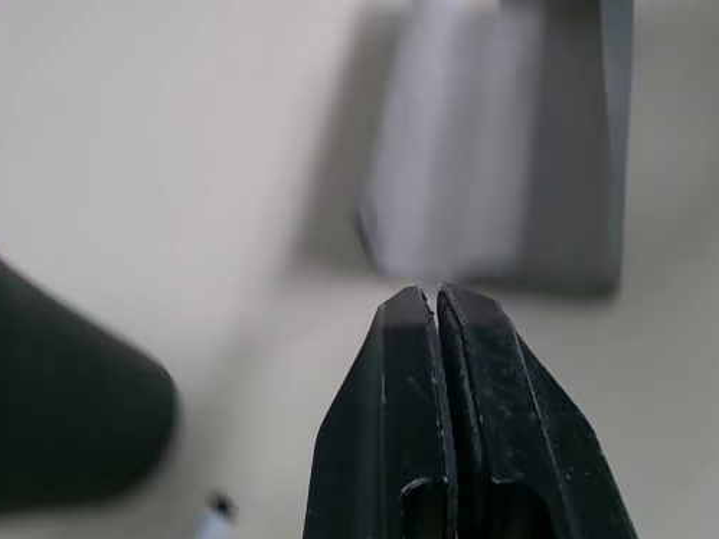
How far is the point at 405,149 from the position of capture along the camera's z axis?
0.789ft

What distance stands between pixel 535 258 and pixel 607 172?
0.157 ft

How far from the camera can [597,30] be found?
0.243 metres

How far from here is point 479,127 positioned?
0.784 feet

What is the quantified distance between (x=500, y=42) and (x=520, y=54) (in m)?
0.012

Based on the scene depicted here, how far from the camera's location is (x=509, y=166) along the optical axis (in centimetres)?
22.9

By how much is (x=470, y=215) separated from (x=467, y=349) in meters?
0.158

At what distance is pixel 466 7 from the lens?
0.264 metres

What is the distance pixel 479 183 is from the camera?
0.750 feet

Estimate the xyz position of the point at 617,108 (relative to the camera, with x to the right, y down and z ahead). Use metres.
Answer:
(0.107, -0.067, 0.228)

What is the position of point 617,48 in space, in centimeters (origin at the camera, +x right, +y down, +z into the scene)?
(11.2, -9.7, 23.9)

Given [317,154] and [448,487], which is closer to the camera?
[448,487]

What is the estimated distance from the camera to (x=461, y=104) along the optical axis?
0.245 metres

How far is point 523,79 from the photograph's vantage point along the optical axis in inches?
9.58

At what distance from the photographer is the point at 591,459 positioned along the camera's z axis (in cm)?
6.0

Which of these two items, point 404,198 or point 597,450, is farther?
point 404,198

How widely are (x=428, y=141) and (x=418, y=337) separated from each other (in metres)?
0.179

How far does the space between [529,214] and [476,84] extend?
69mm

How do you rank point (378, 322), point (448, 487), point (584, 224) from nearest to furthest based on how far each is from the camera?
point (448, 487)
point (378, 322)
point (584, 224)

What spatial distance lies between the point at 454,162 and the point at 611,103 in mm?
70

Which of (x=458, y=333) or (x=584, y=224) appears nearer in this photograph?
(x=458, y=333)

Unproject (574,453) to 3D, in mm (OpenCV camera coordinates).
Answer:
(23, 20, 61)

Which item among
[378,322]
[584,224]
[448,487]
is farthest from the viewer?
[584,224]
